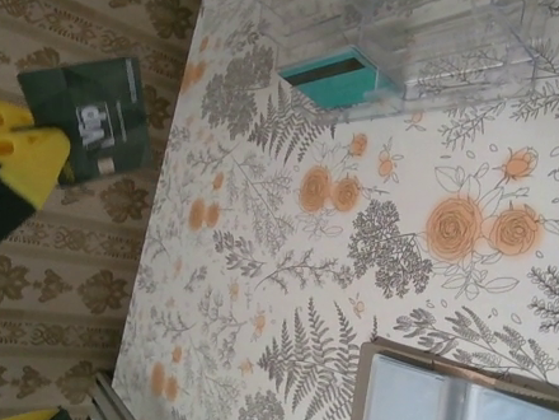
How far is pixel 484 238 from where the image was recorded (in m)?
0.28

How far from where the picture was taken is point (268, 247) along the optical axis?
46.2 centimetres

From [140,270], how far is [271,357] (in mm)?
339

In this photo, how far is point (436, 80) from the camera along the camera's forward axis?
13.35 inches

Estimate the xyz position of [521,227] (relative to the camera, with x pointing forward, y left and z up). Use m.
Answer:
(0.266, -0.135, -0.009)

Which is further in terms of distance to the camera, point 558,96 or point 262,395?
point 262,395

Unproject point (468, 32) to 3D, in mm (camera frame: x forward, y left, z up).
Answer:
(325, -125, 117)

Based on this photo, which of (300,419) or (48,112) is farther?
(300,419)

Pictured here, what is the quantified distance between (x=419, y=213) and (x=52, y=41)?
0.58m

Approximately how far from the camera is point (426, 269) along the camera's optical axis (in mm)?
312

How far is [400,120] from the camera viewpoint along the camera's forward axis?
14.12 inches

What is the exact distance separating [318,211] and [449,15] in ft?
0.58

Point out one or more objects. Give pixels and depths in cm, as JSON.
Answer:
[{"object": "dark Vip card", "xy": [98, 119], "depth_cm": 27.5}]

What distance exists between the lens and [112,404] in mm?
689

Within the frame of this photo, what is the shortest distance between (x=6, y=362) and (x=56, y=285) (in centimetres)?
12.0

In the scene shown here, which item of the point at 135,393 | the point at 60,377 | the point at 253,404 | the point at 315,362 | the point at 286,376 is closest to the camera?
the point at 315,362

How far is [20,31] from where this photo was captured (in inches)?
26.29

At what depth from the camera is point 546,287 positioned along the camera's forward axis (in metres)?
0.25
